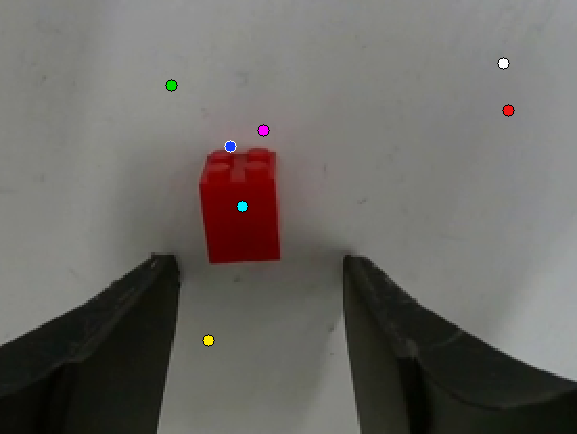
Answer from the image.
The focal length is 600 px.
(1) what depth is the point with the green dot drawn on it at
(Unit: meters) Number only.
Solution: 0.129
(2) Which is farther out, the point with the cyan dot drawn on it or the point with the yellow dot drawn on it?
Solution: point with the yellow dot drawn on it
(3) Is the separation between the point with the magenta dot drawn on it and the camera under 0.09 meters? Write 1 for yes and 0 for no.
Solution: 0
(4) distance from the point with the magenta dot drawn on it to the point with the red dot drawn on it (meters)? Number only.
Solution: 0.054
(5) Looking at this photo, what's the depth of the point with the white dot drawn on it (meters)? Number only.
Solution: 0.127
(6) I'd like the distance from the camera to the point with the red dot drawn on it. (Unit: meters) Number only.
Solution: 0.132
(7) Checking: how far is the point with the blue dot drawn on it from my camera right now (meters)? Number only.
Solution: 0.136
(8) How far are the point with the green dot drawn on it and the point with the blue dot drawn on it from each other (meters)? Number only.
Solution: 0.019
